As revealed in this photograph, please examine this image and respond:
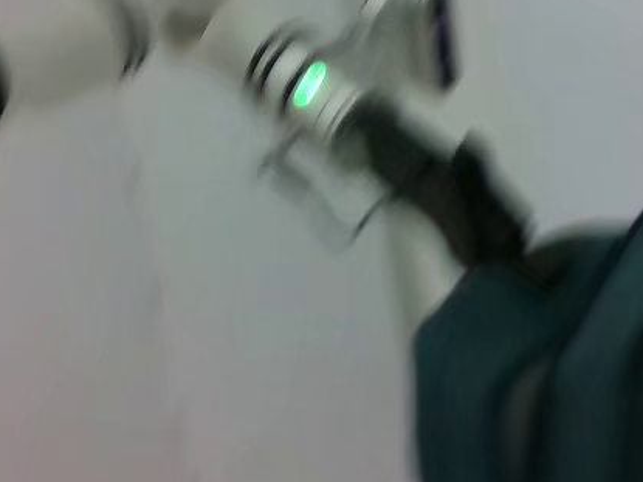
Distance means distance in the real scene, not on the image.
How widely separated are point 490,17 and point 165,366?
78.2cm

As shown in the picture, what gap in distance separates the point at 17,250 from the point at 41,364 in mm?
180

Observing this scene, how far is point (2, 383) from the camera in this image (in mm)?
1472

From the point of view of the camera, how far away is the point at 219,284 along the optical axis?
150.0 centimetres

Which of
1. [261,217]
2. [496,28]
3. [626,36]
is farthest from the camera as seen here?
[261,217]

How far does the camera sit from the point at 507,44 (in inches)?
39.90

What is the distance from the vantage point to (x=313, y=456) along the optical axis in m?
1.51

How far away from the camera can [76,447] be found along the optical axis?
1.48m

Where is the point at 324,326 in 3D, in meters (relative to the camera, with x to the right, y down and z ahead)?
(0.005, 0.135, 1.501)

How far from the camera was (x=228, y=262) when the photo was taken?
149.5 cm

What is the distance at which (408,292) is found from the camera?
149.8 cm

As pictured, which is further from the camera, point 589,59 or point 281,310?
point 281,310

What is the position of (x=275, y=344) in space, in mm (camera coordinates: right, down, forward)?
(-73, 165, 1506)

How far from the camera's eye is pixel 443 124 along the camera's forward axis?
121.1 cm

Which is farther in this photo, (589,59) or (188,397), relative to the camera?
(188,397)

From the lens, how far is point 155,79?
1458mm

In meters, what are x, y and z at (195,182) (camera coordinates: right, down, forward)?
(-0.197, -0.093, 1.479)

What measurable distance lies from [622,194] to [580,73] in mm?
124

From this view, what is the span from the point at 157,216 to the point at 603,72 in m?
0.83

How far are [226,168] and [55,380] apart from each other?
418mm

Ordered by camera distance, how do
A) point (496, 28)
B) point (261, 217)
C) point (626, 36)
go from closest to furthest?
point (626, 36), point (496, 28), point (261, 217)

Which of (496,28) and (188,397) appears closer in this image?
(496,28)

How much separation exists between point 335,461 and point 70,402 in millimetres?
421
